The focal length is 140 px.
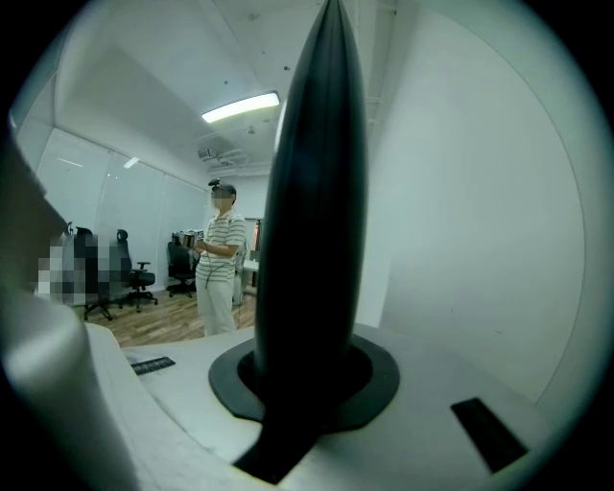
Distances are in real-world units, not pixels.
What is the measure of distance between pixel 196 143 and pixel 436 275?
437.0 centimetres

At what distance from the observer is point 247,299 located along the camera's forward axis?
2.716 metres

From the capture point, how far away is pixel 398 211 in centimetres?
108.3

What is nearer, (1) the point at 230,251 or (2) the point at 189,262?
(1) the point at 230,251

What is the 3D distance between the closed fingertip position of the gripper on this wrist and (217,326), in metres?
1.481

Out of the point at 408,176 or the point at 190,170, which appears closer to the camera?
the point at 408,176

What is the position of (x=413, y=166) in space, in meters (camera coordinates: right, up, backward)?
(0.750, 0.555, -0.807)

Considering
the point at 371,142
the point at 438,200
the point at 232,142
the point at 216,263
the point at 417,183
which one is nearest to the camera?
the point at 438,200

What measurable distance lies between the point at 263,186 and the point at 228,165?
3.482ft

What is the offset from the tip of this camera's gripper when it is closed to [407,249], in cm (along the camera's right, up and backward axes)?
(71.2, 2.1, -79.6)

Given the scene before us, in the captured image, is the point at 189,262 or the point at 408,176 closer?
the point at 408,176

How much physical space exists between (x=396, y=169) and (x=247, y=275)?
336.0 centimetres

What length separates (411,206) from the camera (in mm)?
877

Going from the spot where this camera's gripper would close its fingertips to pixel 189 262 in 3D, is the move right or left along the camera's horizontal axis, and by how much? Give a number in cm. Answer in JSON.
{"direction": "left", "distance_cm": 248.6}

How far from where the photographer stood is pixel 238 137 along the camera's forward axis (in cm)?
260.7

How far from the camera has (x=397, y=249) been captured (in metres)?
1.053

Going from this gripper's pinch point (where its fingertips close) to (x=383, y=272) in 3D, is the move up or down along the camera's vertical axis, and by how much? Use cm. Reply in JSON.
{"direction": "down", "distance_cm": 21.6}

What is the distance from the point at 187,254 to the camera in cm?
252.8

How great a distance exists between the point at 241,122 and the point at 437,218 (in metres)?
3.381

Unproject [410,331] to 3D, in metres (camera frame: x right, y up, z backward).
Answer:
(0.619, -0.518, -0.687)

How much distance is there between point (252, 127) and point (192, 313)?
2.890 metres

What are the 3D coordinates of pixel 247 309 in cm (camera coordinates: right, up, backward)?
(-104.1, -112.7, -232.7)

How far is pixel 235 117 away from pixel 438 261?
11.626ft

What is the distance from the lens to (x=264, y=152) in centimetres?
307.4

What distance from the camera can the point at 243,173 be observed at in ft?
9.550

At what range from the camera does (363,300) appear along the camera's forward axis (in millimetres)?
1870

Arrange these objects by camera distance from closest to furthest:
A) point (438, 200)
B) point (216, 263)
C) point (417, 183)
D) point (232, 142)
point (438, 200), point (417, 183), point (216, 263), point (232, 142)
